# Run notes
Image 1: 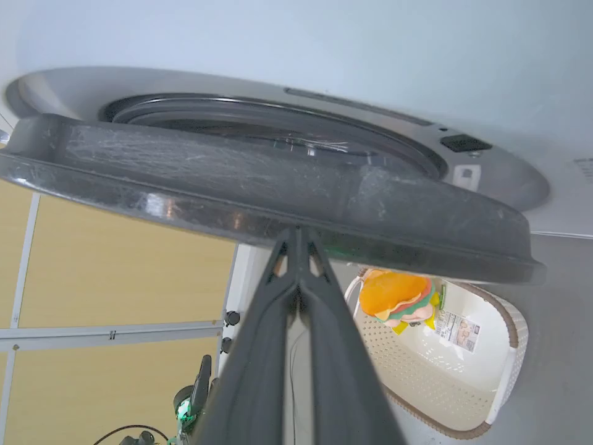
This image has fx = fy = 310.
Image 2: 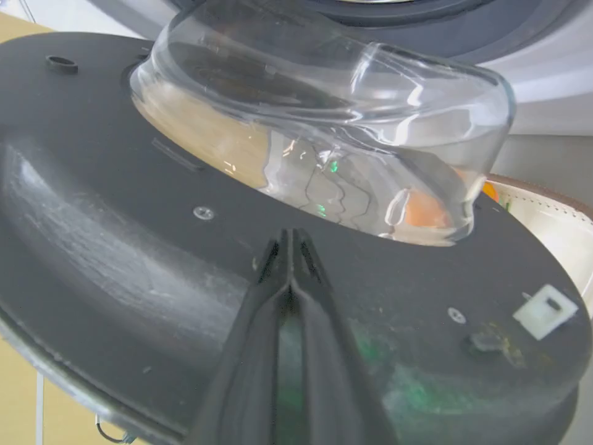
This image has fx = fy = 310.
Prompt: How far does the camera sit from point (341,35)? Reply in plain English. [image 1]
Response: Its depth is about 8.2 cm.

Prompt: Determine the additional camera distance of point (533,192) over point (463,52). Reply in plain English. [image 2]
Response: It's 13.4 cm farther away.

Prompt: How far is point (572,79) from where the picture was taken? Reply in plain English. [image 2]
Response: The camera is 28.7 cm from point (572,79).

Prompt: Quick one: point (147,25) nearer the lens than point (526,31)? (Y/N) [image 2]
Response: N

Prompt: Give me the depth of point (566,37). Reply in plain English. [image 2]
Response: 23.7 cm from the camera.

